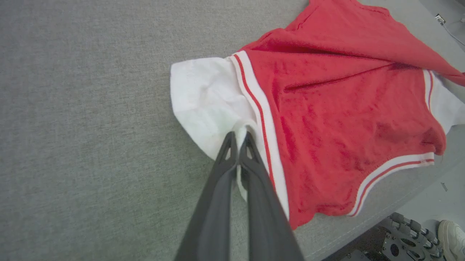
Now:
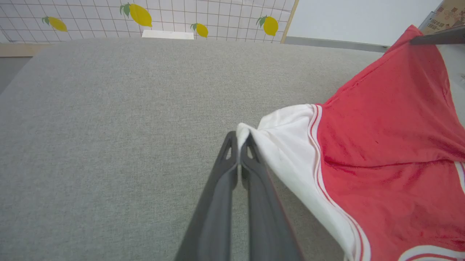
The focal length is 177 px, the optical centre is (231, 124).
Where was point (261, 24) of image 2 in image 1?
out of view
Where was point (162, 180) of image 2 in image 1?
[64, 96]
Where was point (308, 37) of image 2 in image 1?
out of view
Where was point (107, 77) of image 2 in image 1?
out of view
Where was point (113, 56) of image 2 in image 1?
out of view
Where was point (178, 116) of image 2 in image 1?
[88, 14]
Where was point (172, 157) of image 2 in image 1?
[78, 66]
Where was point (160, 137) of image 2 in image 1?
[60, 42]
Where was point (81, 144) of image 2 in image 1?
out of view
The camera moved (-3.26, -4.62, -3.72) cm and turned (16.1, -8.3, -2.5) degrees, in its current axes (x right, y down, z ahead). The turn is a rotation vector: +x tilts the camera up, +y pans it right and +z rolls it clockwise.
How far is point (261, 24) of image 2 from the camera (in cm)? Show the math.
Match in image 1: out of view, so can't triangulate
Depth by eye ≈ 86.3 cm
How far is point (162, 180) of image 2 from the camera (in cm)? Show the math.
Match in image 1: (64, 96)
Lens distortion: too large to triangulate
Depth by eye ≈ 18.3 cm
